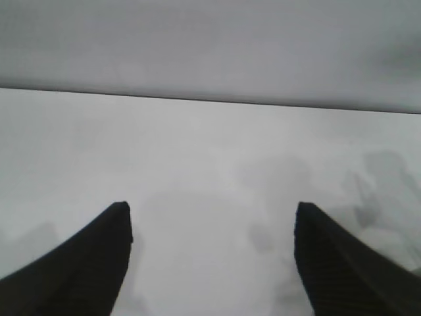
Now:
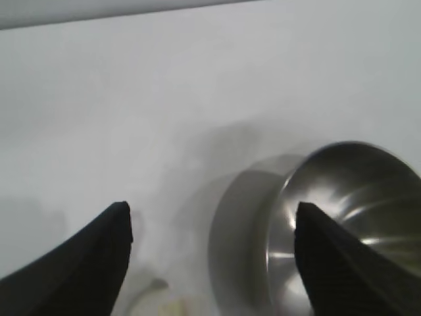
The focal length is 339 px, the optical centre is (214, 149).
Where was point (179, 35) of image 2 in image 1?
[235, 132]
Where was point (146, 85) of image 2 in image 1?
[195, 178]
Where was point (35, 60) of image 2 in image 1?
[90, 132]
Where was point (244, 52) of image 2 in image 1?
[295, 160]
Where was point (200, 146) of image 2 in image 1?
[241, 258]
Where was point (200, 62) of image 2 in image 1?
[252, 163]
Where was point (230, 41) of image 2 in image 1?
[283, 146]
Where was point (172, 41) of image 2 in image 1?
[228, 136]
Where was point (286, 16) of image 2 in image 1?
[337, 131]
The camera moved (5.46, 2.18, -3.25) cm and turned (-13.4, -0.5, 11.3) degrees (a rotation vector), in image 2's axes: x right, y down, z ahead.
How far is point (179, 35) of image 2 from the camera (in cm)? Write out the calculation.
Match in image 1: (235, 132)
Lens distortion: small
Without the rotation = (235, 132) rotated by (13.4, 0.5, -11.3) degrees = (227, 46)
Parallax in x = 227 - 179 = 48 px
Pixels from centre = 227 - 214 = 13 px
Depth = (focal length * move right - pixels from centre * move ahead) / parallax = (339 * 5.46 - 13 * (-3.25)) / 48 = (1850.94 - (-42.25)) / 48 = 1893.19 / 48 = 39.4 cm
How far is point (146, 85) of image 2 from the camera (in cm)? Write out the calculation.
Match in image 1: (195, 178)
Lens distortion: small
Without the rotation = (195, 178) rotated by (13.4, 0.5, -11.3) degrees = (196, 102)
Parallax in x = 196 - 146 = 50 px
Pixels from centre = 196 - 214 = -18 px
Depth = (focal length * move right - pixels from centre * move ahead) / parallax = (339 * 5.46 - (-18) * (-3.25)) / 50 = (1850.94 - 58.5) / 50 = 1792.44 / 50 = 35.8 cm
